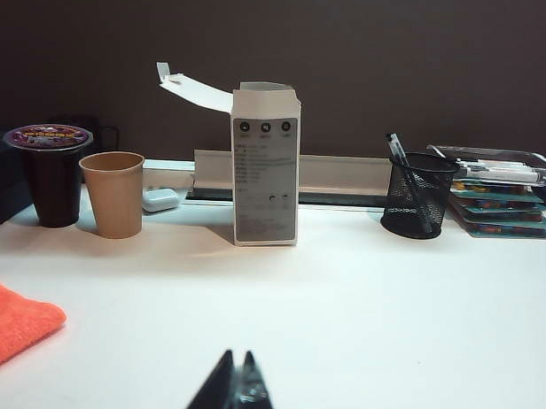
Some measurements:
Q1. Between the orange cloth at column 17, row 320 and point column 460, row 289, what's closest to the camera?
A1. the orange cloth at column 17, row 320

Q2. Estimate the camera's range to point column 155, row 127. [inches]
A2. 28.3 in

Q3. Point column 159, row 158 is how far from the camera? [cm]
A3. 74.3 cm

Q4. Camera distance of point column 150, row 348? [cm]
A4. 34.1 cm

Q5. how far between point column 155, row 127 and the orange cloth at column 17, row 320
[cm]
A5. 44.4 cm

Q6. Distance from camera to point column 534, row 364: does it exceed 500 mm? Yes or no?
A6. no

